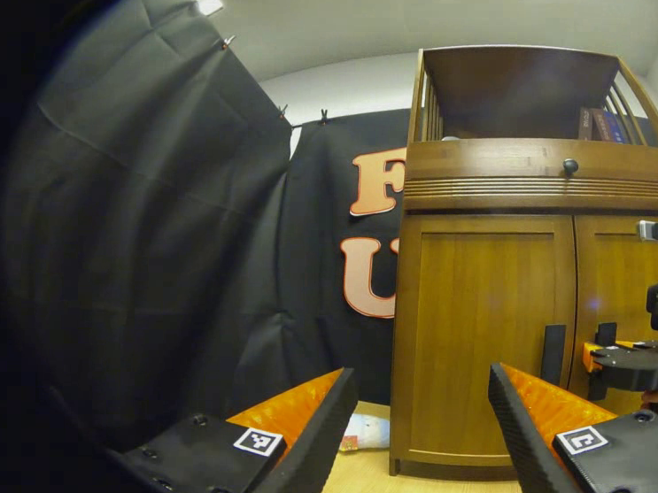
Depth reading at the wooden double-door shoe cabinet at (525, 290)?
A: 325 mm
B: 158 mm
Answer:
A
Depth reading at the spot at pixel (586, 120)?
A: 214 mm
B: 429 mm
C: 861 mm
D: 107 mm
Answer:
B
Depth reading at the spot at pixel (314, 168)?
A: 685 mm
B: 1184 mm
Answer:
B
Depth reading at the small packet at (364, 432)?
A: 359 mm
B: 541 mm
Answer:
B
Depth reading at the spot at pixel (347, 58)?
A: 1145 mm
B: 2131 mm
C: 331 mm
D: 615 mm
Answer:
B
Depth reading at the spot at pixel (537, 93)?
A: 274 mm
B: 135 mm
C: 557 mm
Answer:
C
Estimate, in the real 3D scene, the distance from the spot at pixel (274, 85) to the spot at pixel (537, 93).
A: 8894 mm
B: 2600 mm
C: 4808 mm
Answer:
B
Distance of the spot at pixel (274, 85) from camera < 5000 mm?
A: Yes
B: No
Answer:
A
